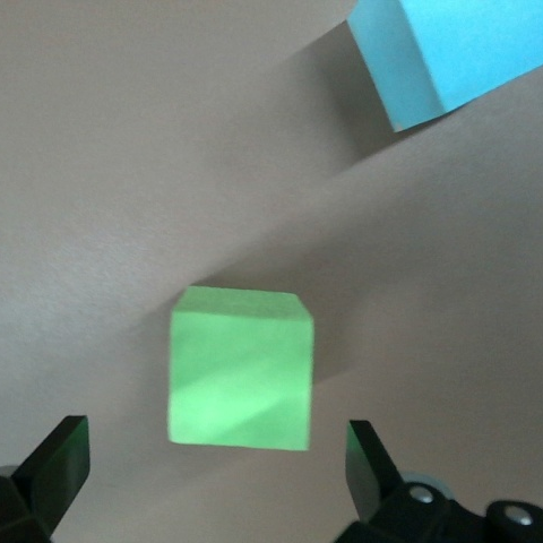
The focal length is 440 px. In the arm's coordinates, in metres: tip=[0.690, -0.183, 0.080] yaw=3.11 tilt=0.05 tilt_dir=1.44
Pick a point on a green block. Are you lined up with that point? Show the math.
Green block: pixel (240, 372)
Spot straight below the gripper: (221, 413)
Error right in the image ≈ 0.008 m
Error up in the image ≈ 0.018 m
Image right, in the arm's axes = (cos(yaw), sin(yaw)) = (cos(3.11), sin(3.11)) = (-1.000, 0.032)
Image up, in the arm's axes = (-sin(yaw), cos(yaw)) = (-0.032, -1.000)
Move = error right * image right + error up * image up = 0.008 * (-1.000, 0.032) + 0.018 * (-0.032, -1.000) = (-0.009, -0.018) m
Goal = tip + move = (0.690, -0.183) + (-0.009, -0.018) = (0.681, -0.201) m
Distance to move = sqrt((-0.009)^2 + (-0.018)^2) = 0.02012 m
Lined up (within 0.02 m)? 0.02012 >= 0.02, so no
